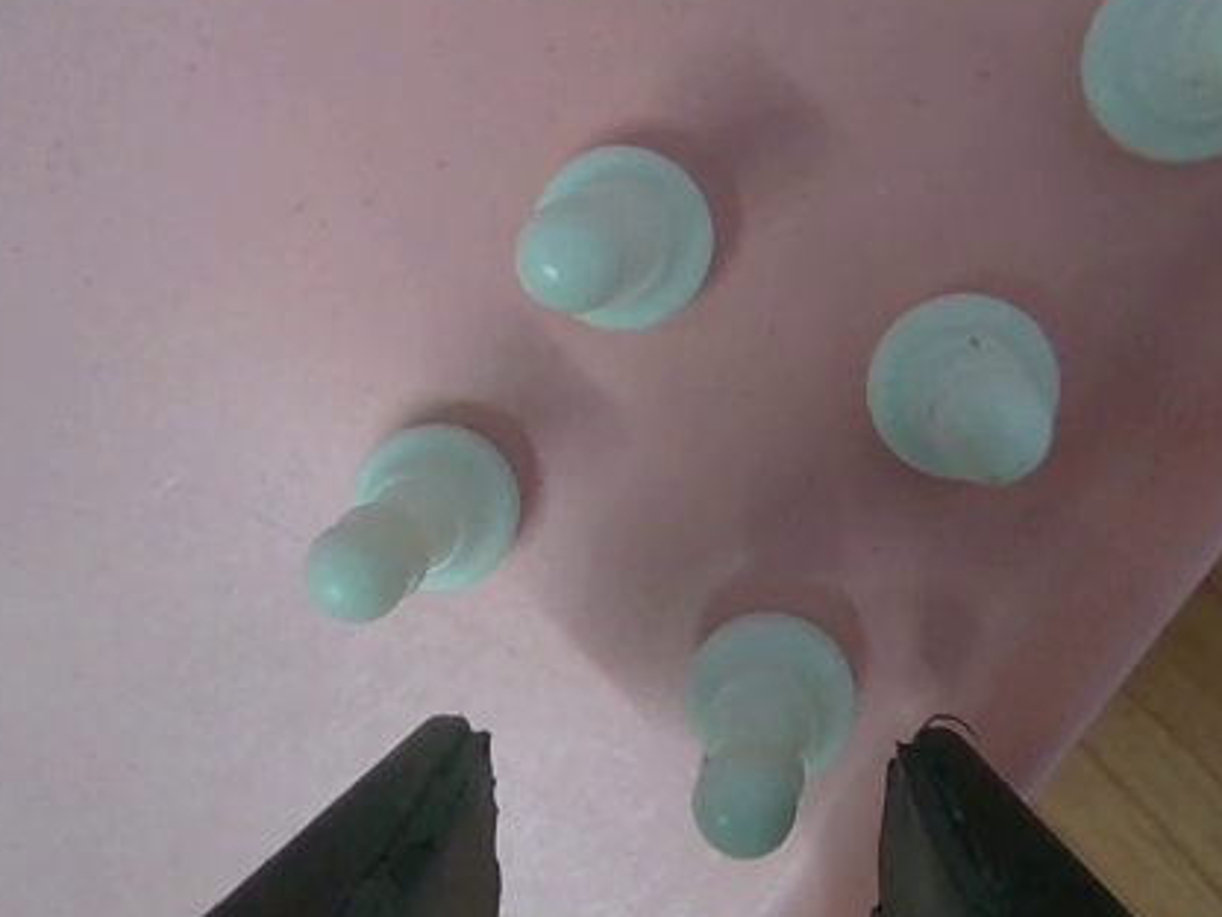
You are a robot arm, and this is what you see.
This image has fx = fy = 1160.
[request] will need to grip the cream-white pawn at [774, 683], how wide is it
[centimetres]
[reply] 1.4cm
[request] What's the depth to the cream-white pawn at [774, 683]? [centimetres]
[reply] 10.2cm
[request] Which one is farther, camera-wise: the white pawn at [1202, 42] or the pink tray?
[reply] the pink tray
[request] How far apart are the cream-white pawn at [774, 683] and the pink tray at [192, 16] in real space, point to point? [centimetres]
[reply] 8.1cm
